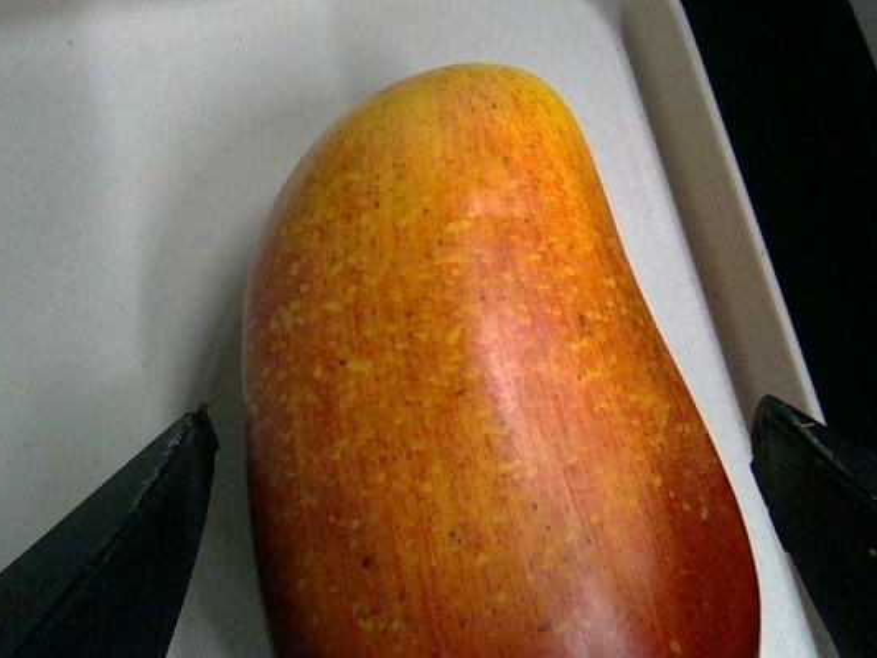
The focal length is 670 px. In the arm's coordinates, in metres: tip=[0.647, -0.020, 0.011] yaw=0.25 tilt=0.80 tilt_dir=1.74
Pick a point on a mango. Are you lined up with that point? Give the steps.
Mango: pixel (488, 396)
Where the gripper would land if lowered straight down: (480, 426)
Error right in the picture ≈ -0.004 m
Error up in the picture ≈ 0.002 m
Picture right, in the arm's axes = (cos(yaw), sin(yaw)) = (cos(0.25), sin(0.25)) = (0.969, 0.247)
Picture up, in the arm's axes = (-sin(yaw), cos(yaw)) = (-0.247, 0.969)
Move = error right × picture right + error up × picture up = -0.004 × (0.969, 0.247) + 0.002 × (-0.247, 0.969) = (-0.004, 0.001) m
Goal = tip + move = (0.647, -0.020) + (-0.004, 0.001) = (0.643, -0.019) m
Distance to move = √((-0.004)² + 0.001²) = 0.004 m
Lined up (within 0.02 m)? 0.004 < 0.02, so yes
